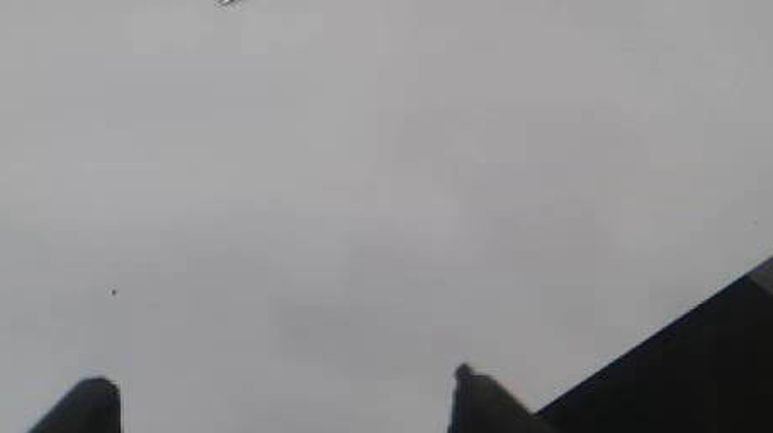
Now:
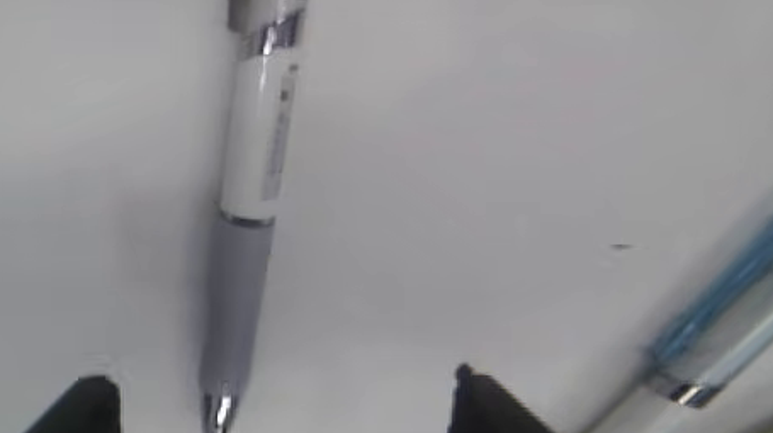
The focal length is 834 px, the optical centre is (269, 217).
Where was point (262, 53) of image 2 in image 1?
out of view
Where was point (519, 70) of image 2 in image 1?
out of view
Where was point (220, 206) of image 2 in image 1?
out of view
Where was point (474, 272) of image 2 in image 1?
out of view
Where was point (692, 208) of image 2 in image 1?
out of view
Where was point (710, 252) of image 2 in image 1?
out of view
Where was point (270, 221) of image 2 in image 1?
out of view
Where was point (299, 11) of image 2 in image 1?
out of view
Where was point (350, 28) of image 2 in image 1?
out of view
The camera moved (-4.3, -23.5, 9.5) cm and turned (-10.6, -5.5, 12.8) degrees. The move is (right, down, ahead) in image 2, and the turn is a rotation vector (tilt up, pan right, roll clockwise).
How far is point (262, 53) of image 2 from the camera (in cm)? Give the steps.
Same point in image 1: out of view, so can't triangulate
Estimated depth ≈ 15.5 cm
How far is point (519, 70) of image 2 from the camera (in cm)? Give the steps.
Same point in image 1: out of view, so can't triangulate
Estimated depth ≈ 16.3 cm
